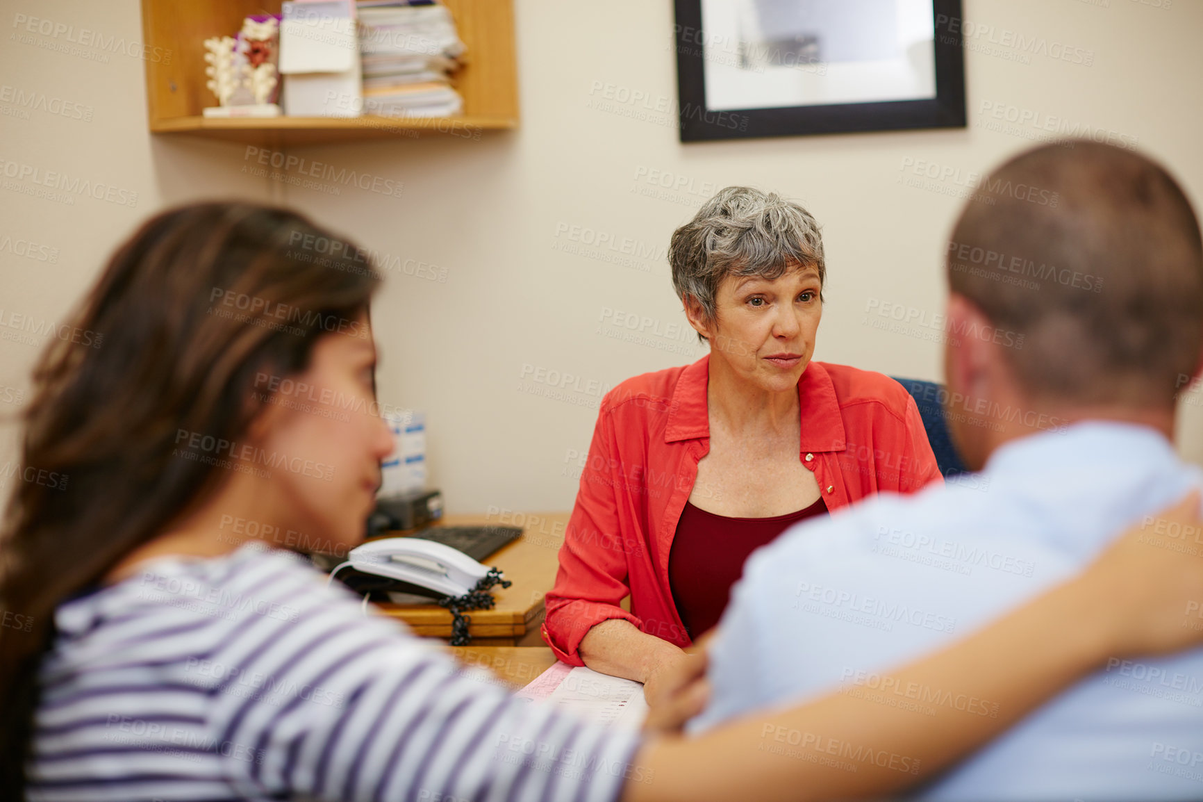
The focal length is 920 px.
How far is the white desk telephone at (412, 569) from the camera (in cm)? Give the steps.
Edge pixels: (349, 552), (483, 579)
Real size parallel to the image plane ≈ 26.1 cm
Size in the image = sqrt((483 - 349)^2 + (579 - 552)^2) = 137 px
Distance = focal length * real size / size in the image = 920 * 26.1 / 137 = 175.3 cm
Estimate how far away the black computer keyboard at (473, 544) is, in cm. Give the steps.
Edge pixels: (411, 536), (520, 536)
Real size parallel to the image plane ≈ 25.5 cm
Size in the image = 520 - 411 = 109 px
Distance = focal length * real size / size in the image = 920 * 25.5 / 109 = 215.2 cm
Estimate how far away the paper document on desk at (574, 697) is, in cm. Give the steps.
Edge pixels: (528, 683), (644, 719)
Real size parallel to the image plane ≈ 17.8 cm
Size in the image = sqrt((644 - 528)^2 + (719 - 683)^2) = 121 px
Distance = focal length * real size / size in the image = 920 * 17.8 / 121 = 135.3 cm
